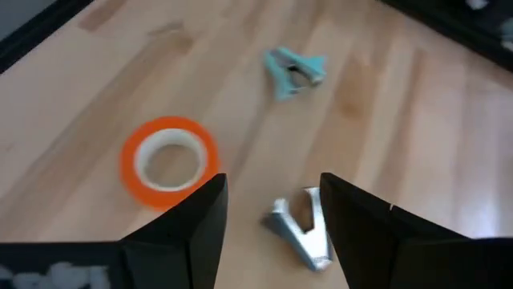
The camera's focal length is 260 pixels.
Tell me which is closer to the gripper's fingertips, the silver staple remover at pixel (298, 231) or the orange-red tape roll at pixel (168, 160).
The silver staple remover.
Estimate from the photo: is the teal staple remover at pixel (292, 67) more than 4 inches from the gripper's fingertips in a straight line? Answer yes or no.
Yes.
